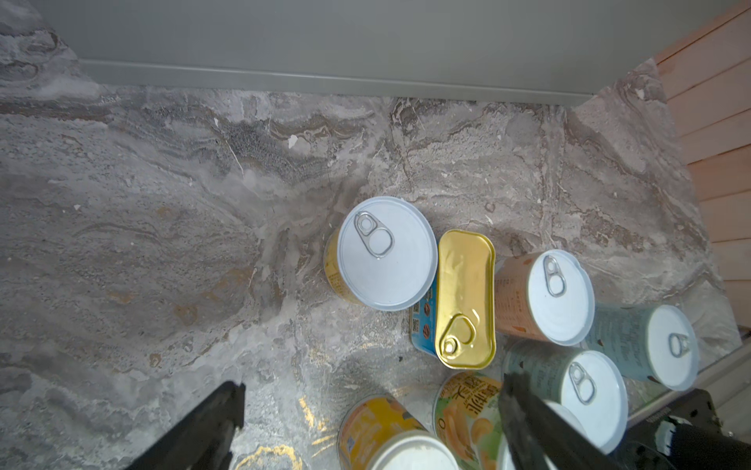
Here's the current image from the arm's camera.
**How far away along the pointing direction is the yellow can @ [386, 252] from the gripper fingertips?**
0.100 m

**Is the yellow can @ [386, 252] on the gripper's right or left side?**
right

